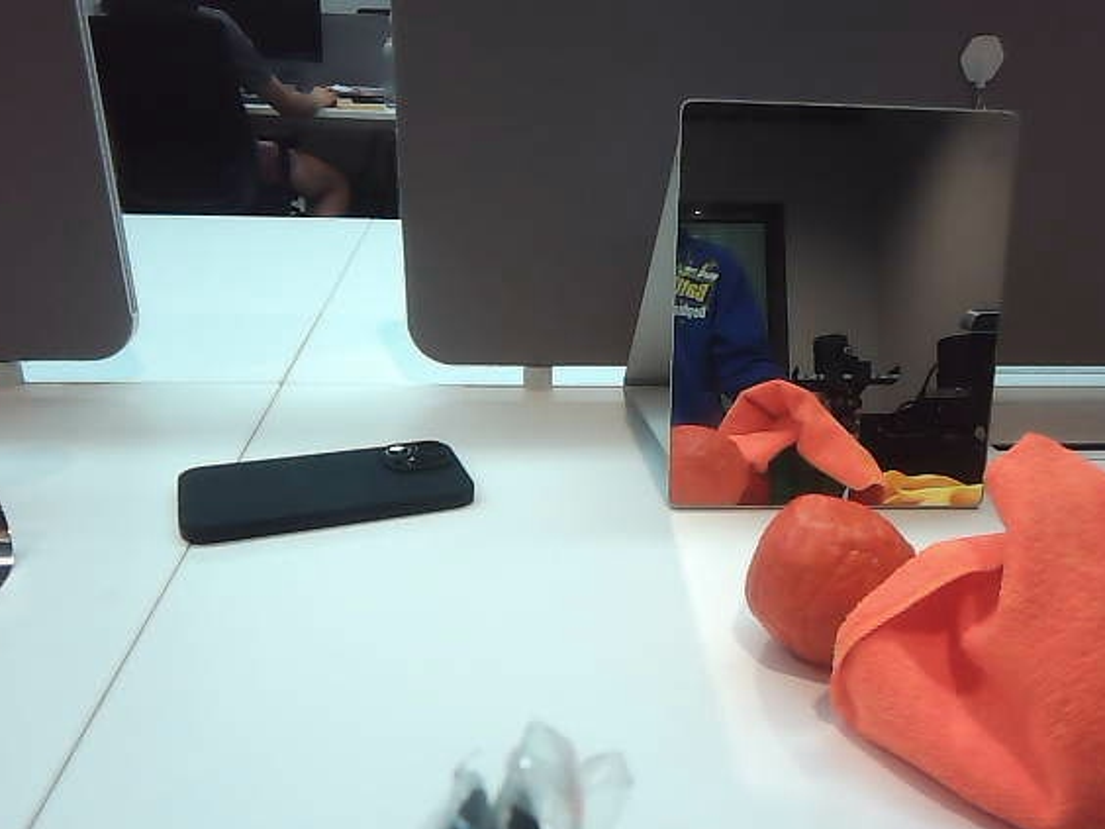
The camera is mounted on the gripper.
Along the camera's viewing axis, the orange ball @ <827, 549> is 14.6 inches out.
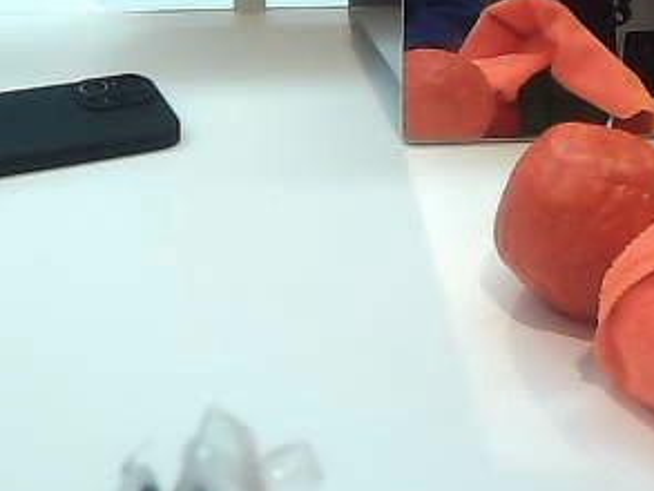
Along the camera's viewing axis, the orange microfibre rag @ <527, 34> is 20.7 inches out.
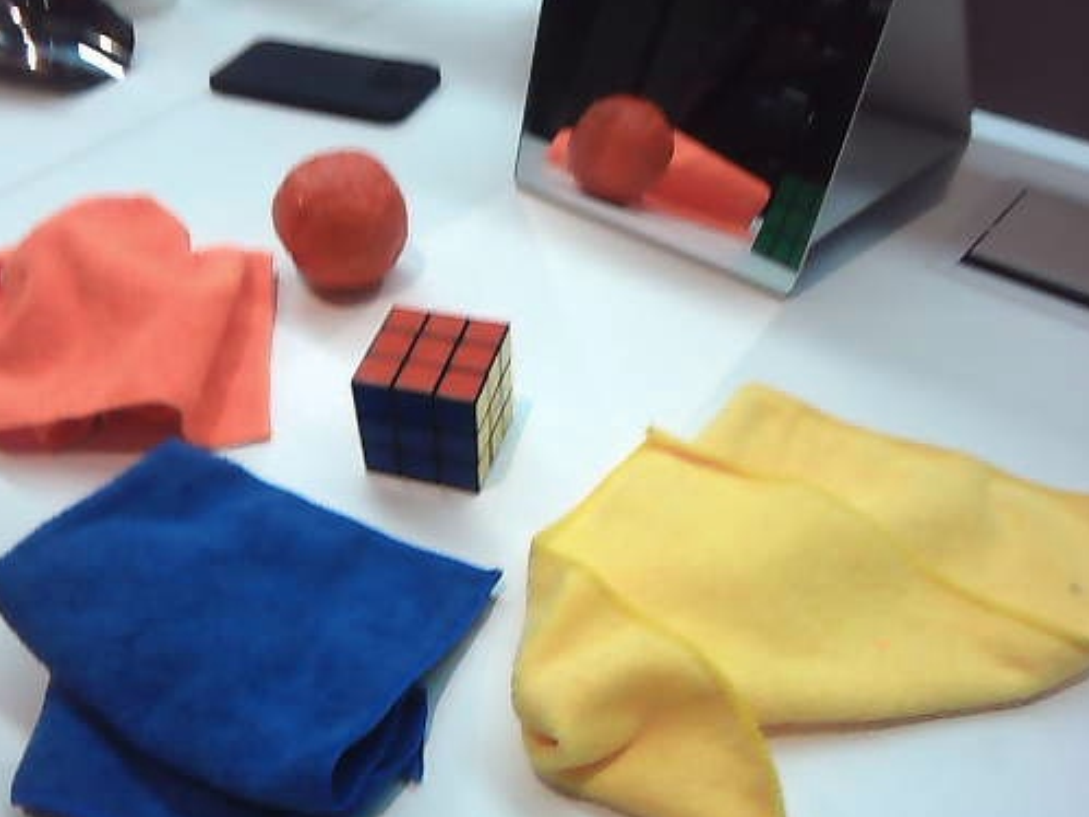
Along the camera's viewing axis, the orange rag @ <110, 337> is 19.2 inches out.
